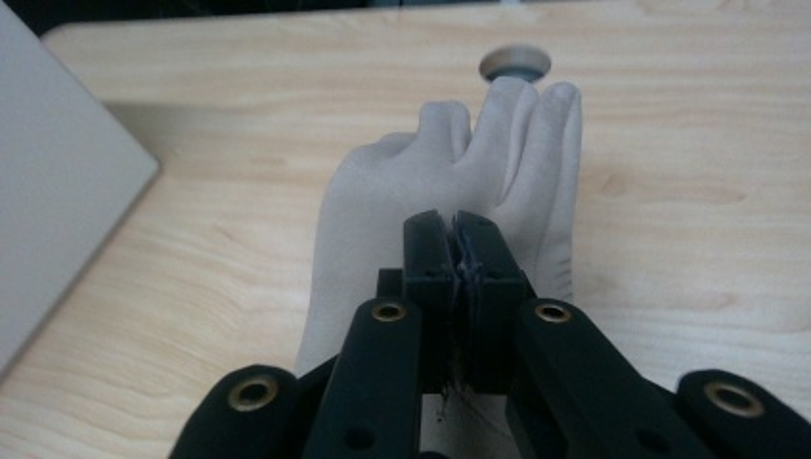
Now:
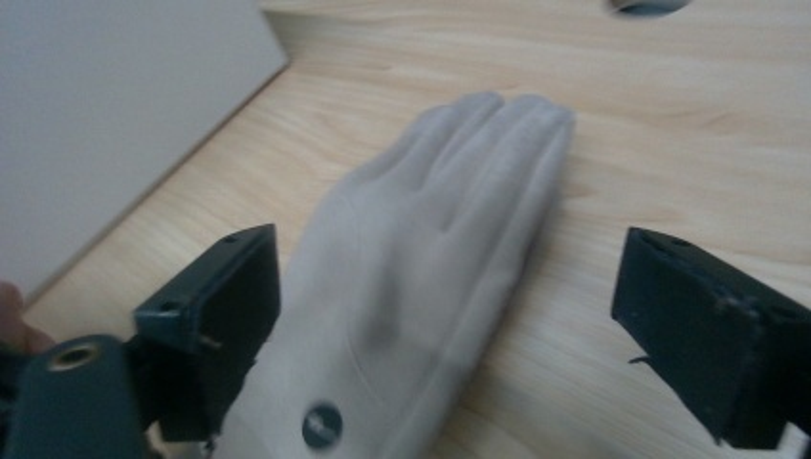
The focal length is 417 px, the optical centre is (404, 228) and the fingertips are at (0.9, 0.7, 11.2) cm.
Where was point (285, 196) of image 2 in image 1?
[206, 338]
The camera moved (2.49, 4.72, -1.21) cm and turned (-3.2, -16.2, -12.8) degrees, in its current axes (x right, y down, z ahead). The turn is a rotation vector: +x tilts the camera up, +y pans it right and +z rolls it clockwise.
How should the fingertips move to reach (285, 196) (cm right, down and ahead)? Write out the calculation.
Match in image 1: (206, 338)
Lens distortion: small
Without the rotation = (206, 338) rotated by (3.2, 16.2, 12.8) degrees = (322, 275)
Disparity in y = 275 - 196 = 79 px
Pixels from centre = 275 - 228 = 47 px
Depth = (focal length * move down - pixels from centre * move ahead) / disparity = (417 * 4.72 - 47 * (-1.21)) / 79 = (1968.24 - (-56.87)) / 79 = 2025.11 / 79 = 25.6 cm
Right of the camera = (x - centre x) * depth / focal length = (285 - 404) * 25.6 / 417 = -7.3 cm
Down from the camera = (y - centre y) * depth / focal length = (196 - 228) * 25.6 / 417 = -2.0 cm
Offset = (right, down, depth) - fingertips = (-7.3, -2.0, 25.6) - (0.9, 0.7, 11.2) = (-8.2, -2.7, 14.4) cm
Would the fingertips close on that exact spot? no
